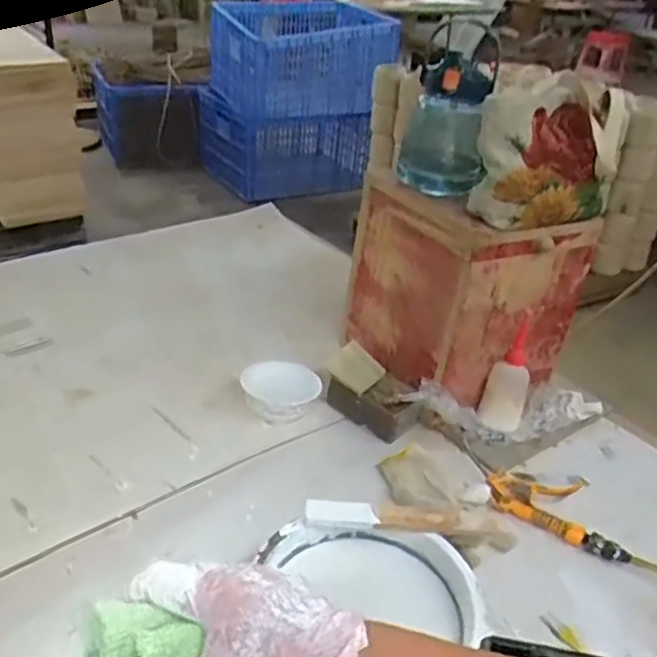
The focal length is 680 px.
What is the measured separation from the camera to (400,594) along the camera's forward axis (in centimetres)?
71.8

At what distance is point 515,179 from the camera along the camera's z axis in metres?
0.834

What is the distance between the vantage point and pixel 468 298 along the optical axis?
90.4 cm

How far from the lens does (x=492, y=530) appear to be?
0.725 m

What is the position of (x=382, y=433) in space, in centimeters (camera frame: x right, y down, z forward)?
(7.6, 14.9, 97.7)

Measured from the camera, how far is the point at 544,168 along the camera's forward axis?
0.841m

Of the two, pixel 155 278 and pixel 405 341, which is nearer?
pixel 405 341

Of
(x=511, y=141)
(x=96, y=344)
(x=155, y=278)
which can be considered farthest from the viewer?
(x=155, y=278)

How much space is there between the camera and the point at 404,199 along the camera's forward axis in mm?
957

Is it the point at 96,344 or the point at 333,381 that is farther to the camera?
the point at 96,344

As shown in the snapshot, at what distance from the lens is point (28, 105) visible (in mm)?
2539

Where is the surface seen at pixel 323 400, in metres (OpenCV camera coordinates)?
(-0.007, 0.106, 1.010)

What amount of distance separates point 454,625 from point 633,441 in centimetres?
49.1

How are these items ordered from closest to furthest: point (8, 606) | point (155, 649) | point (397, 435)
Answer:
1. point (155, 649)
2. point (8, 606)
3. point (397, 435)

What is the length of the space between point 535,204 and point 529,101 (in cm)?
13.1

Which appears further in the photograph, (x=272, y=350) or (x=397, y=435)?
(x=272, y=350)

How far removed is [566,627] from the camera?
73.4 centimetres

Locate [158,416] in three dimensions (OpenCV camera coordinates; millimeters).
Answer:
(-235, 121, 948)

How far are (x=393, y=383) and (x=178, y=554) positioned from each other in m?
0.400

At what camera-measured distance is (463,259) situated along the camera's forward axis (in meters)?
0.882

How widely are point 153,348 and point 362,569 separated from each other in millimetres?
536

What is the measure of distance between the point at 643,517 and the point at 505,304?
1.092 ft

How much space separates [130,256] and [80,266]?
0.326 ft
